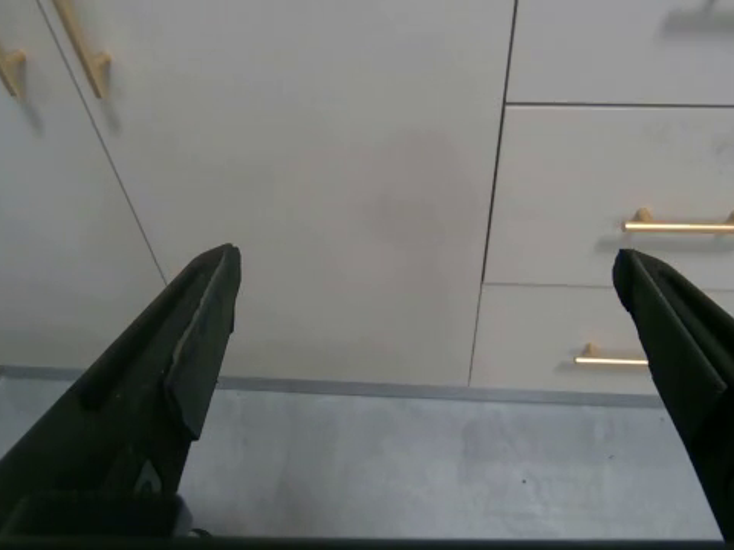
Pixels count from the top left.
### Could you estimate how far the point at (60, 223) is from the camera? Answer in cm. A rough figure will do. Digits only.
60

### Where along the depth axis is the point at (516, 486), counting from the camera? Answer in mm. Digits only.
698

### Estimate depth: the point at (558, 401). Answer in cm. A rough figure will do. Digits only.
77

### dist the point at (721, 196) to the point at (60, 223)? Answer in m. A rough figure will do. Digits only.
0.72

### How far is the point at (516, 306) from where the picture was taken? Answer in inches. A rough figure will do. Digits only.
24

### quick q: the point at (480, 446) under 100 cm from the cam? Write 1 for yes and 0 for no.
1

